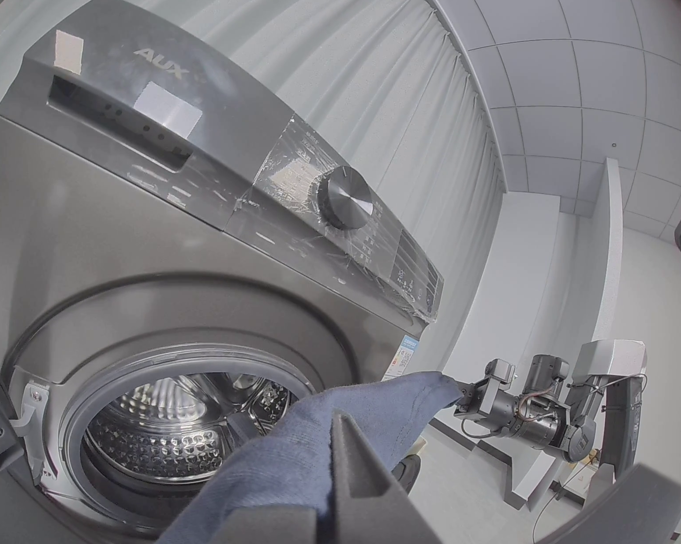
Q1. Distance between the point at (x=453, y=244) and the point at (x=316, y=240) please
Measure in centimetres. A rough figure will do. Tell me briefly.
A1. I get 174 centimeters.

Q2. Give the depth of the point at (x=453, y=244) relative to the camera. Measure in centimetres. A rough figure will do. Tell me briefly.
A2. I'd estimate 169 centimeters.

Q3. What depth would a depth sensor at the camera report for the point at (x=520, y=375)? Measure in centimetres. A rough figure will do. Tell me briefly.
A3. It's roughly 181 centimeters from the lens.

